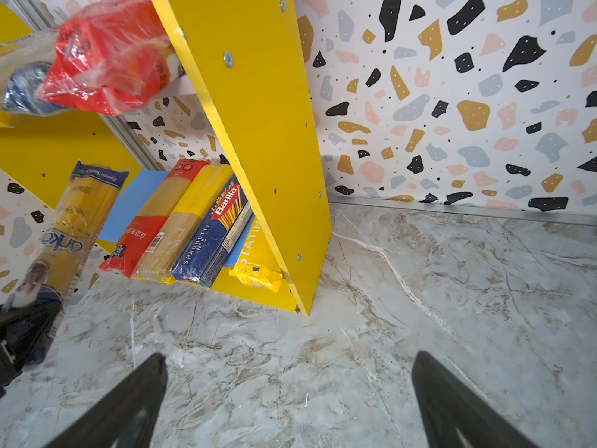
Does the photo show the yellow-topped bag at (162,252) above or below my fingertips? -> In the photo, the yellow-topped bag at (162,252) is above the fingertips.
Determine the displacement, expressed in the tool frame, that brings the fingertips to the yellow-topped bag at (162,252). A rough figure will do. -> Move the gripper 21cm to the left, 14cm down and 29cm forward.
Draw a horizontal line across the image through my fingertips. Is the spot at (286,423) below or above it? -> The spot at (286,423) appears below the fingertips in the image.
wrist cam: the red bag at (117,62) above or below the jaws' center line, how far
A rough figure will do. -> Go 10cm up.
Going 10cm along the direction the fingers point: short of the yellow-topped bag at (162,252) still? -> yes
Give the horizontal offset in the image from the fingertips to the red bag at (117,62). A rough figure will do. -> 9cm to the left, more or less.
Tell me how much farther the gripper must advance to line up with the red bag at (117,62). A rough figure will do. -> 9cm along the approach axis.
